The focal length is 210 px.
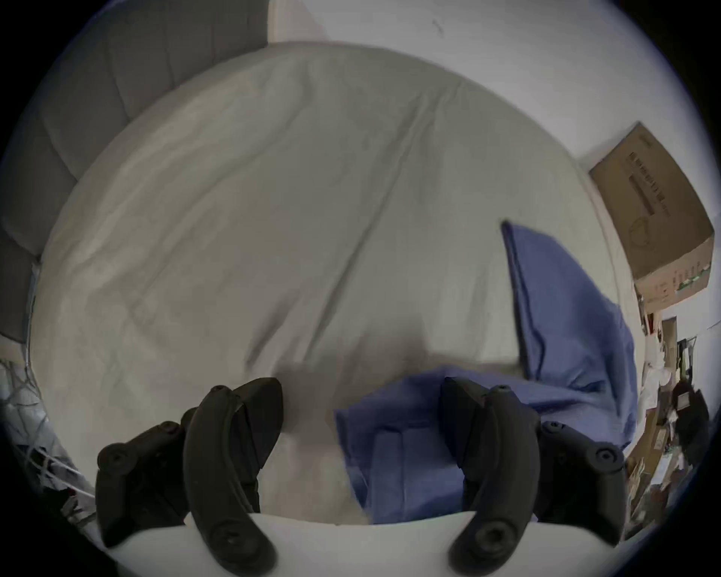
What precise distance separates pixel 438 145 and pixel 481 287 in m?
0.143

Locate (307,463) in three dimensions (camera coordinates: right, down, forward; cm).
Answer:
(-2.6, 8.4, 7.9)

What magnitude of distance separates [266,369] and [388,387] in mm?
60

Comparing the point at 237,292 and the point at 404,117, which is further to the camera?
the point at 404,117

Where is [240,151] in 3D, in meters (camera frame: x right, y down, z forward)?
(-0.091, -0.105, 0.123)

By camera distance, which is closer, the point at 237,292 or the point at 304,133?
the point at 237,292

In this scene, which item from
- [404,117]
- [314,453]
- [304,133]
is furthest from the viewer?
[404,117]

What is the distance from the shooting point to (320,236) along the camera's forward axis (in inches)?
4.49

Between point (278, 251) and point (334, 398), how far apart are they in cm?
8.0

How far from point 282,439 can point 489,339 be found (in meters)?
0.129

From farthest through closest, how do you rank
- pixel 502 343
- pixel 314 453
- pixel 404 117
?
pixel 404 117, pixel 502 343, pixel 314 453

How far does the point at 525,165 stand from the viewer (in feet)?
0.681

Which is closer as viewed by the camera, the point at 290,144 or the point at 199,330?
the point at 199,330

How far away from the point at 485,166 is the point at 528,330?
166 mm

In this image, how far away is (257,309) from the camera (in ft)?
0.317

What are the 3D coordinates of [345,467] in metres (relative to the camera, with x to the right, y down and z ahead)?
(-0.008, 0.088, 0.081)

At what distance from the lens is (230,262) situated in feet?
0.329

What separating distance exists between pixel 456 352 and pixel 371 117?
209 mm

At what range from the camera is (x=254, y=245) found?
105 millimetres

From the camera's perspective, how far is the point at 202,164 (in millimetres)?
115

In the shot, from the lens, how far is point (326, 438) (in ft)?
0.278

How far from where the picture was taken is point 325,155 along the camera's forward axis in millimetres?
134

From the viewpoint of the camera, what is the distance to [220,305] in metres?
0.093
